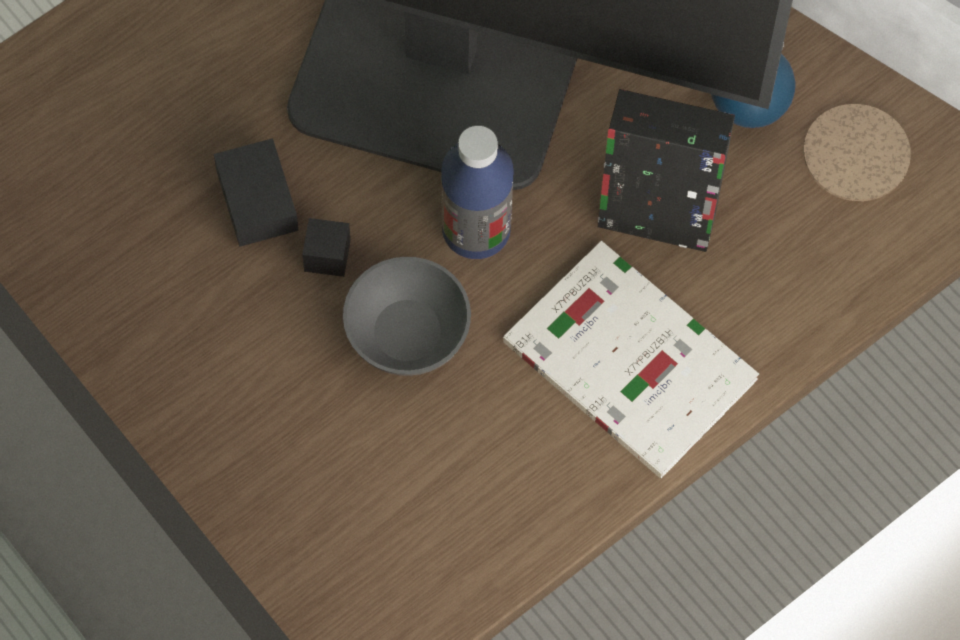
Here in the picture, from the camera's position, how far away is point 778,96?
7.783ft

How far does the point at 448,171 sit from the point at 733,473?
82.8cm

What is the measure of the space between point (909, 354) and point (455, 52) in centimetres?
84.8

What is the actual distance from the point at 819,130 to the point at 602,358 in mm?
280

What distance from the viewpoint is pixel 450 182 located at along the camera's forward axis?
7.465ft

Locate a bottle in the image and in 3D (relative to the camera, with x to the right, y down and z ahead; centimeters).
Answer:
[477,195], at (-0.2, -9.8, 227.1)

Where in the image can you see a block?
(256, 192)

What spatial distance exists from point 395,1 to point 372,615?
49.3 centimetres

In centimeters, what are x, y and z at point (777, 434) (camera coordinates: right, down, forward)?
(31.0, 11.9, 301.9)

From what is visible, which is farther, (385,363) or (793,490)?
(793,490)

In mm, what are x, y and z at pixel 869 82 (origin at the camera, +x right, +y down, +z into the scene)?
(328, -200, 2442)

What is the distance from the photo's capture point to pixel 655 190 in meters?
2.298

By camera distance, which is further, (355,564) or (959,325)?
(959,325)

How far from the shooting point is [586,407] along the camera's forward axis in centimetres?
231.0

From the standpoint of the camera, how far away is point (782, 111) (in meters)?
2.386

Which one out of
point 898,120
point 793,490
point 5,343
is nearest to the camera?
point 5,343

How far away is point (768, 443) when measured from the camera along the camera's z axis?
301.5 cm

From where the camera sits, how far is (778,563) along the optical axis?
2962 mm

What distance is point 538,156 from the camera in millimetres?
2400
